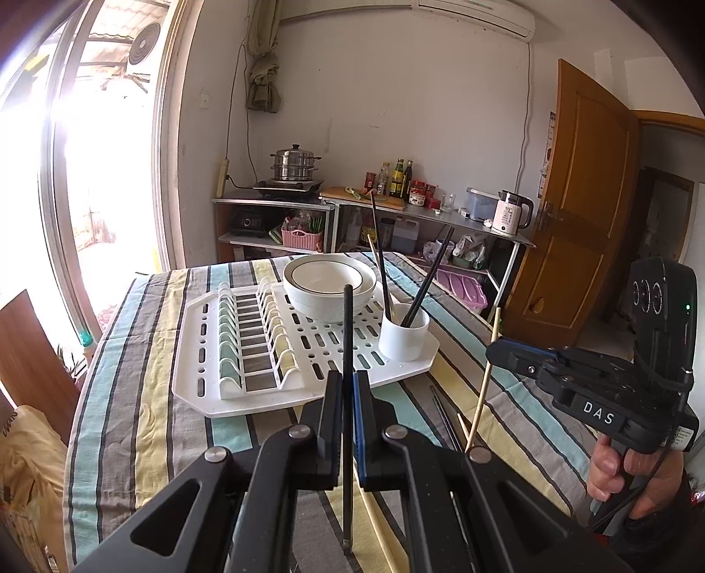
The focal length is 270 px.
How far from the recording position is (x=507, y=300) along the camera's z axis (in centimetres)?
150.8

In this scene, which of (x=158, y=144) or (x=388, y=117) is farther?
(x=388, y=117)

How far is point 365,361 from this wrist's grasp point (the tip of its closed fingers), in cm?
26.1

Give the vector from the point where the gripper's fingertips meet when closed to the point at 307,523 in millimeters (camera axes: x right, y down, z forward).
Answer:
(-39, 167, 62)

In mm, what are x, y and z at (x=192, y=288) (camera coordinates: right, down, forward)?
(-332, -44, 507)

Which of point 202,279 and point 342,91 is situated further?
point 342,91

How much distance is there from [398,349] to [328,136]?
5.467 ft

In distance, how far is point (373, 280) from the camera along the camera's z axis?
0.45 m

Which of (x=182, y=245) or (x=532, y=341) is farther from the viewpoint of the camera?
(x=532, y=341)

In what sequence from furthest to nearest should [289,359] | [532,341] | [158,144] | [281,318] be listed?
[532,341] > [158,144] > [281,318] > [289,359]

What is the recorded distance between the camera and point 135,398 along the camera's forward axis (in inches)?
10.42

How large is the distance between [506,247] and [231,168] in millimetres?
1787

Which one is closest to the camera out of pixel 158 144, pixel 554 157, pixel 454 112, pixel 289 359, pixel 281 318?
pixel 289 359

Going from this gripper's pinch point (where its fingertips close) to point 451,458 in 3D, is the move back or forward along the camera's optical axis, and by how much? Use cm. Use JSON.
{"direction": "back", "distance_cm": 6.0}

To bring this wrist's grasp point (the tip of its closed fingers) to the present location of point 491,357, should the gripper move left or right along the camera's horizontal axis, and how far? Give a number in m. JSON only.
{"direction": "right", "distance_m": 0.105}

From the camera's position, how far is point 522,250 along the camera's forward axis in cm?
135.2

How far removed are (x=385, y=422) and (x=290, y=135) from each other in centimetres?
193.3

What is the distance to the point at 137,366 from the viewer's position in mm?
309

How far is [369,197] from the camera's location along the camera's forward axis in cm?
131.3

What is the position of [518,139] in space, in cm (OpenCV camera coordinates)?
(112.6, -112.9, 127.4)

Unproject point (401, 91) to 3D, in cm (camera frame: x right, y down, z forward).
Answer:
(33.1, -138.6, 129.0)

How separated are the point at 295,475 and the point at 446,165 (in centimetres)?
183.7

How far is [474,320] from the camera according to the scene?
1.748 feet

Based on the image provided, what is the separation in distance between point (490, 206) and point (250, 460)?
1.68 m

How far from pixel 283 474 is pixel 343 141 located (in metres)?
1.86

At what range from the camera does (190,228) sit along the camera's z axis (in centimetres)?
124.9

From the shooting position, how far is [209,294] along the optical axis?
47.6cm
